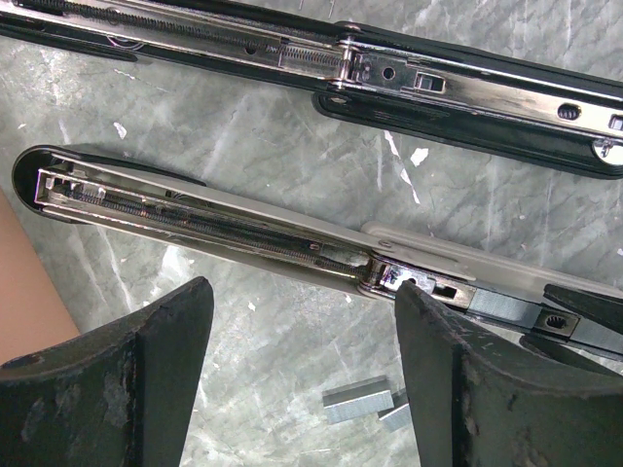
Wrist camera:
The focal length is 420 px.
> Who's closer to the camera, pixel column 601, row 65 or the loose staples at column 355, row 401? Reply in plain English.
It looks like pixel column 601, row 65 is nearer.
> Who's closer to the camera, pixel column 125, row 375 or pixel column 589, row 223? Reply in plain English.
It looks like pixel column 125, row 375 is nearer.
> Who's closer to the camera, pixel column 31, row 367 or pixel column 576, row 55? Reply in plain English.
It looks like pixel column 31, row 367 is nearer.
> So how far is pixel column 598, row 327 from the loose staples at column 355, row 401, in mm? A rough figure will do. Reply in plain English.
Around 119 millimeters.
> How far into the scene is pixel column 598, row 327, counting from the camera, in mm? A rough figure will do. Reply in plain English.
Maybe 184 millimeters.
